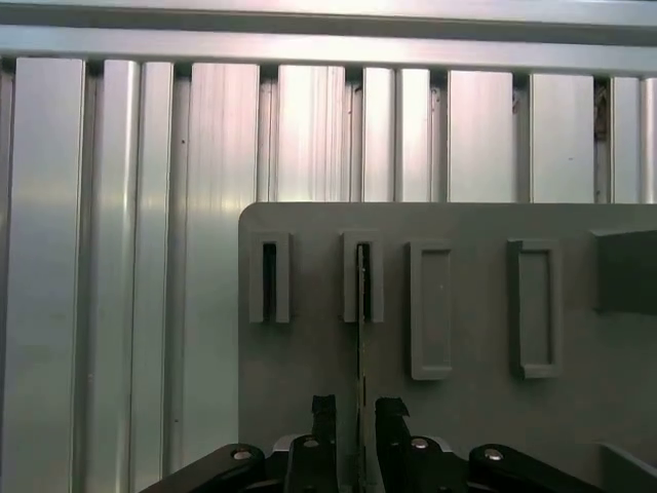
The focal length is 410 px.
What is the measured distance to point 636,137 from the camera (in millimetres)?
192

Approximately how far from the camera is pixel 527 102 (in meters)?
0.193

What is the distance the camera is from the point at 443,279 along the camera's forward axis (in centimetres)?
17.1

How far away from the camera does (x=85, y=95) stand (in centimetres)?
18.6

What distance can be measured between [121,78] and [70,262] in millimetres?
87

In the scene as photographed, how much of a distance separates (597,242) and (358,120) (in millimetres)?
121

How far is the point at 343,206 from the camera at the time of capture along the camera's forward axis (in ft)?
0.589

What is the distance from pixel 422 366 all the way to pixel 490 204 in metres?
0.077

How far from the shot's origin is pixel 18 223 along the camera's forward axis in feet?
0.596

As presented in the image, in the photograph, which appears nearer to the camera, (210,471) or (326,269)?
(210,471)

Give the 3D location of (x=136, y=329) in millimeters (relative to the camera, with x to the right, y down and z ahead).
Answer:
(-86, 35, 182)

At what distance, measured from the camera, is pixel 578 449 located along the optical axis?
0.179 metres

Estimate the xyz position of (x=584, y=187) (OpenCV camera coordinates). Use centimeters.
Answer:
(12.1, -3.1, 18.9)

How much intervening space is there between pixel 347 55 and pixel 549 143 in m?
0.104

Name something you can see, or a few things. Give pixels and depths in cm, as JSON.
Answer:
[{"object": "ram", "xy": [359, 354], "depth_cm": 16.7}]

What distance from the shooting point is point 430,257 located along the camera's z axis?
171mm

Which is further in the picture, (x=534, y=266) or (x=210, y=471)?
(x=534, y=266)
